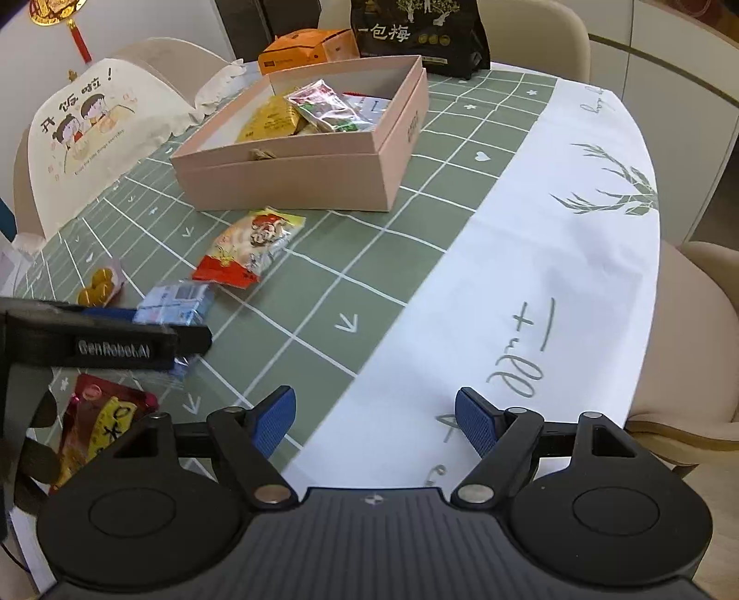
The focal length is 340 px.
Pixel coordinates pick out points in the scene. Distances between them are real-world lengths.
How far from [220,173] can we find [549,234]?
26.1 centimetres

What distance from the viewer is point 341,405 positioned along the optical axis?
0.176 m

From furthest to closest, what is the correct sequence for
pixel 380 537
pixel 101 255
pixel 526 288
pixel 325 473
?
pixel 101 255
pixel 526 288
pixel 325 473
pixel 380 537

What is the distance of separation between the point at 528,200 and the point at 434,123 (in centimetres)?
15.2

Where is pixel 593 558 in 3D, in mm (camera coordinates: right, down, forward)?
(33, 37, 34)

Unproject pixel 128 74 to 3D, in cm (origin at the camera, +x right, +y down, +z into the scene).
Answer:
(-46.0, -44.5, 39.9)

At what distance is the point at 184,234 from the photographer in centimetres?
29.0

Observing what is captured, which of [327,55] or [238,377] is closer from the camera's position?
[238,377]

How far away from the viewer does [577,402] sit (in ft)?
0.481

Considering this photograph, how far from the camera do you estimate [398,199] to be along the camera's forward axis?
0.258 metres

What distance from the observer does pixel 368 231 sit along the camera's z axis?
24.3cm

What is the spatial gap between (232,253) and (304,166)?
0.266ft

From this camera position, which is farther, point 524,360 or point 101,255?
point 101,255

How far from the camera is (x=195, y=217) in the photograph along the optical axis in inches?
11.86

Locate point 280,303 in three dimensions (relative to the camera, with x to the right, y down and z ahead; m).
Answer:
(-0.062, -0.005, 0.220)

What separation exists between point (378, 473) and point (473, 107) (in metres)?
0.375

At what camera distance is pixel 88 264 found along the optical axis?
312 mm

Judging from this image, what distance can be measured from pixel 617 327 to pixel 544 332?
0.155ft

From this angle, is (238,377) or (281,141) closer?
(238,377)

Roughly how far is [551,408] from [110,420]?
266mm

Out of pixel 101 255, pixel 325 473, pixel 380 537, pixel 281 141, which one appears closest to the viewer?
pixel 380 537

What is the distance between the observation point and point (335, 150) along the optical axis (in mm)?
214

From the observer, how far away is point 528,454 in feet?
0.230
